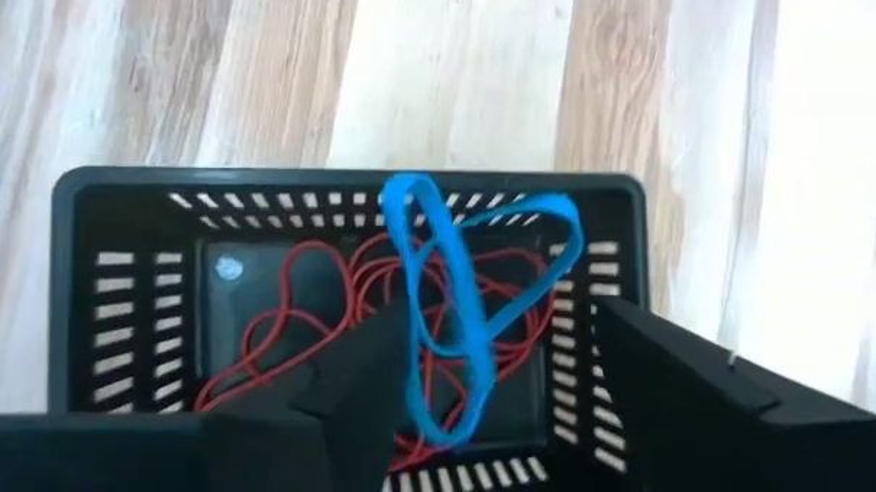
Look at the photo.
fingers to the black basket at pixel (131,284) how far 107 mm
